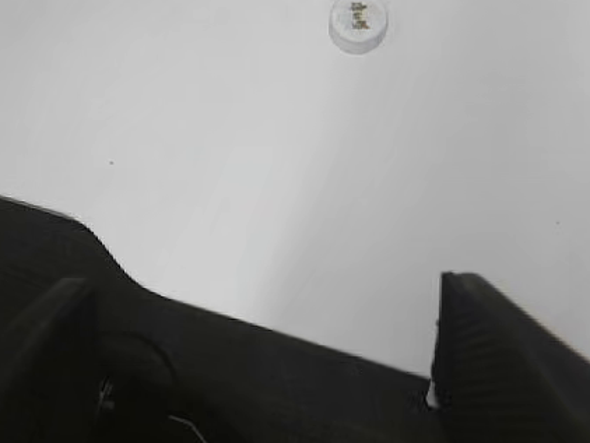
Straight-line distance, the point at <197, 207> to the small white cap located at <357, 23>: 123mm.
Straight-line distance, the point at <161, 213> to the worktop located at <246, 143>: 55mm.
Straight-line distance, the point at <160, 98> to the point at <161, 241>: 75mm.
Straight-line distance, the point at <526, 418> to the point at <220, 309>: 250mm.
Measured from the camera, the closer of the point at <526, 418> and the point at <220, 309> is the point at <526, 418>.
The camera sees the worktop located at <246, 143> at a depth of 343mm.
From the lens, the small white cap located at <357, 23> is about 343mm away.
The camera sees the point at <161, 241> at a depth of 335mm.
